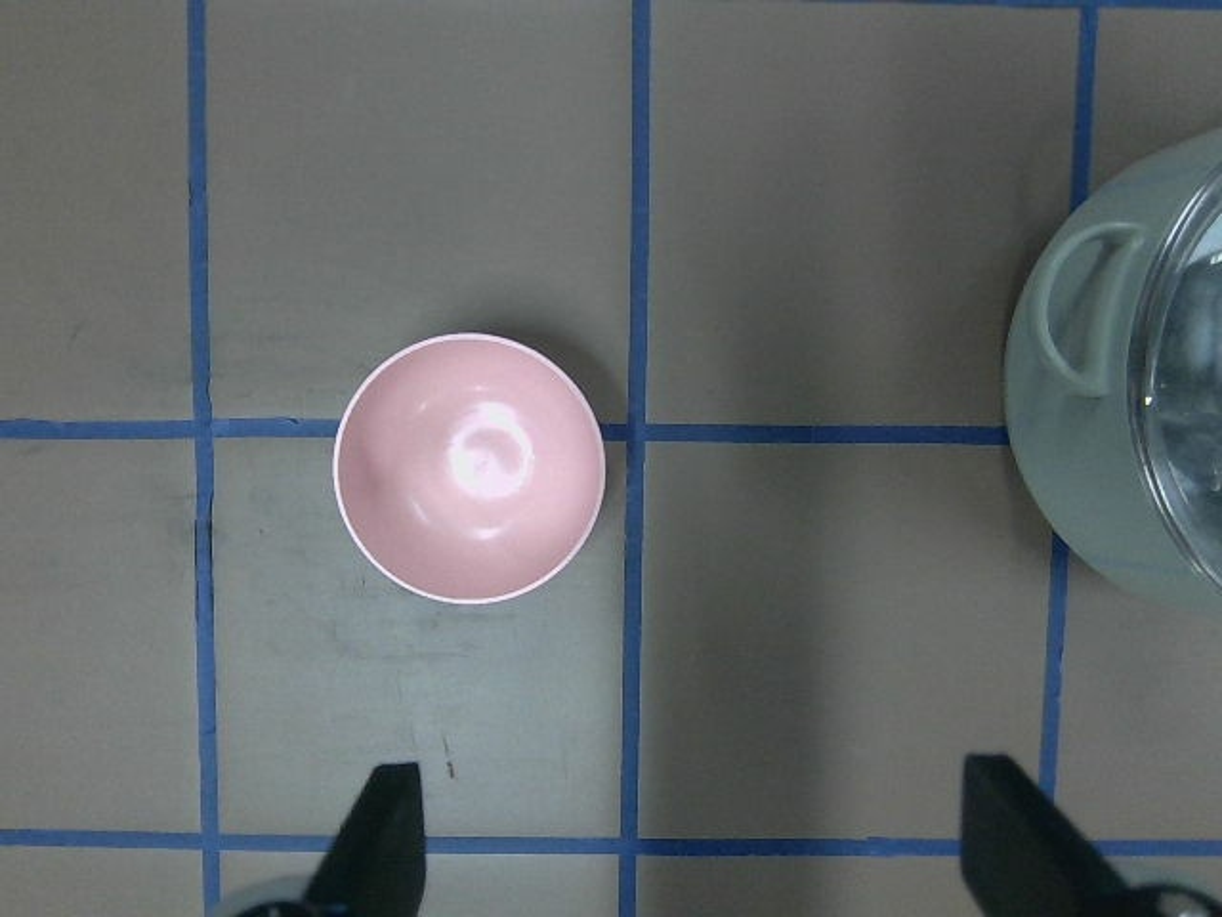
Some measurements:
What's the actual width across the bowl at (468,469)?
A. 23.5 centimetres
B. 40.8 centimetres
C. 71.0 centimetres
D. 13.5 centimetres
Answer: D
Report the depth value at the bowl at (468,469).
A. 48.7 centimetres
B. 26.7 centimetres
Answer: A
